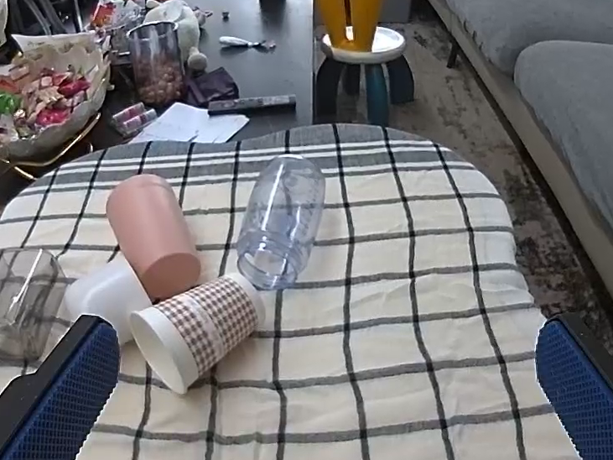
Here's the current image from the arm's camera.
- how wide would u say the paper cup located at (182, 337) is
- 5.7 centimetres
